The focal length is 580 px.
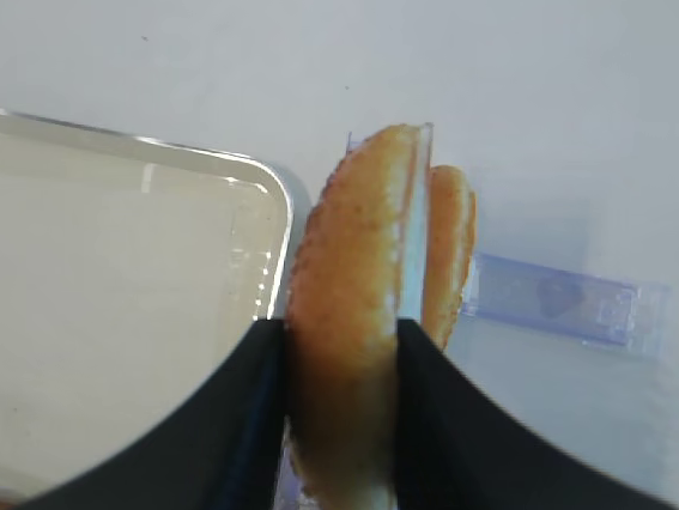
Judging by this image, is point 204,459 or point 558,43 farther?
point 558,43

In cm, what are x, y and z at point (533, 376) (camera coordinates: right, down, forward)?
(10.2, 6.4, 31.2)

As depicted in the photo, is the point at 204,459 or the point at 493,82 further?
the point at 493,82

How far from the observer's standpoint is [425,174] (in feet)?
0.441

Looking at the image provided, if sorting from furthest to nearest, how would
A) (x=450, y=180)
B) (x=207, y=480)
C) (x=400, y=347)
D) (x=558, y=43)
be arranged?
(x=558, y=43), (x=450, y=180), (x=400, y=347), (x=207, y=480)

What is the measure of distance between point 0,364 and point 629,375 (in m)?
0.337

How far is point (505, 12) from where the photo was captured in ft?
1.025

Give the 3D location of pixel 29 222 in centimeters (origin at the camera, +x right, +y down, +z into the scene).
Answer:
(-17.1, -1.8, 32.3)

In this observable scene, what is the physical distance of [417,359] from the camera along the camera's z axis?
0.323 ft

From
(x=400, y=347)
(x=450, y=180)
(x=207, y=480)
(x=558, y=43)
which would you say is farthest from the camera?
(x=558, y=43)

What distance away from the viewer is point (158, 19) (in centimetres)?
32.0

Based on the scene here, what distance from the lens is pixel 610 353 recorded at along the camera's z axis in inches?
12.22

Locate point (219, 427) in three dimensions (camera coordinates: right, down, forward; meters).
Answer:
(-0.016, 0.023, 0.078)

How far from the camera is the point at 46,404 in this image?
12.68 inches

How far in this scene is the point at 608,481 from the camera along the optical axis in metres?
0.065

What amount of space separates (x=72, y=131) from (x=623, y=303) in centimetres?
30.2

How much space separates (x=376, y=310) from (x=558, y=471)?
0.044 m

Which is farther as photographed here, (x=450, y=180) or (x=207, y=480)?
(x=450, y=180)

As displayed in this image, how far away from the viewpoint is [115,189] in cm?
32.1

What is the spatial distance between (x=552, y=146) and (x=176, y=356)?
23.1cm

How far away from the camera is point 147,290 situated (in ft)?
1.050

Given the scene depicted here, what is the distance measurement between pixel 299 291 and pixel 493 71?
0.789 feet

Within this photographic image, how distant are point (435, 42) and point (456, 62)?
1.6 cm
